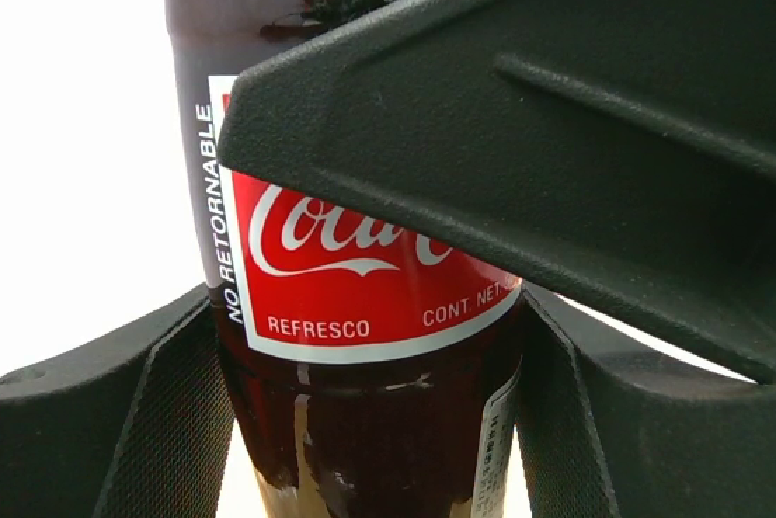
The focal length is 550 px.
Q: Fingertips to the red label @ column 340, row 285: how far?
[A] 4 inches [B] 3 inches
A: B
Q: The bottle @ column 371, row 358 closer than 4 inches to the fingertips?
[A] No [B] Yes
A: B
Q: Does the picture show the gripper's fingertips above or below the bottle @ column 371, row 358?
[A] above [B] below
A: A
